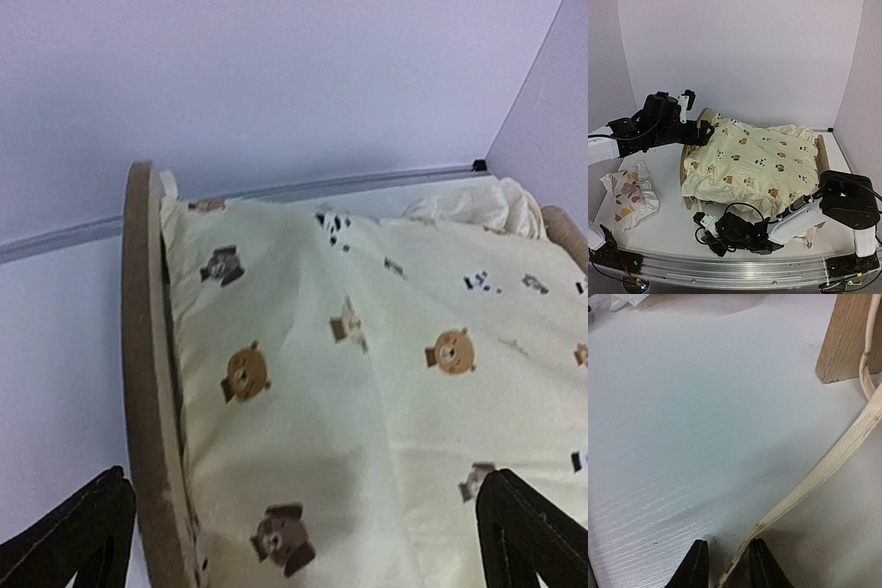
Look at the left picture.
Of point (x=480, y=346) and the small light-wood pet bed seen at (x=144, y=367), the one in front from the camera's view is the small light-wood pet bed seen at (x=144, y=367).
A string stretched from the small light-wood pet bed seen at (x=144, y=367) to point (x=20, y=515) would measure 31.7 cm.
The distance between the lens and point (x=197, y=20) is 39.4 cm.
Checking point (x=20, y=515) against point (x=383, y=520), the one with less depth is point (x=383, y=520).
